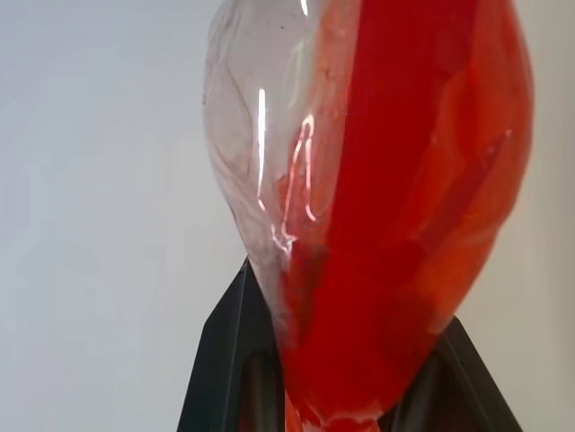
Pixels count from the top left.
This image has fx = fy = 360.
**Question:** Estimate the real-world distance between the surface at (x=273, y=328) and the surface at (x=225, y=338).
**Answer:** 0.4 inches

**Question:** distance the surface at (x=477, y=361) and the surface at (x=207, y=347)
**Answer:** 2.0 inches

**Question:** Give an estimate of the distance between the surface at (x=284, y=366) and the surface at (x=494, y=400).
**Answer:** 1.5 inches

